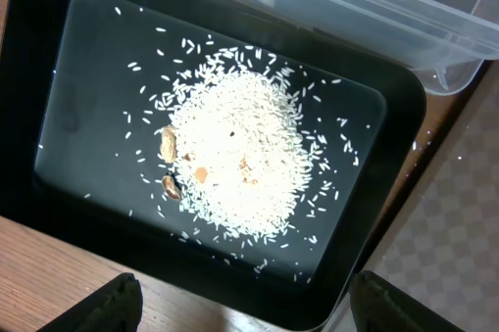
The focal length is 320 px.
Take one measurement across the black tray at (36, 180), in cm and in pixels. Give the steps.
Actual span ~ 27.6 cm
Edges: (0, 61), (377, 212)
Span in the image = sqrt((377 - 0)**2 + (212 - 61)**2) = 406 px
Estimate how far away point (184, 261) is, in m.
0.257
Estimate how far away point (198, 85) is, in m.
0.238
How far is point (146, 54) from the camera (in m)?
0.238
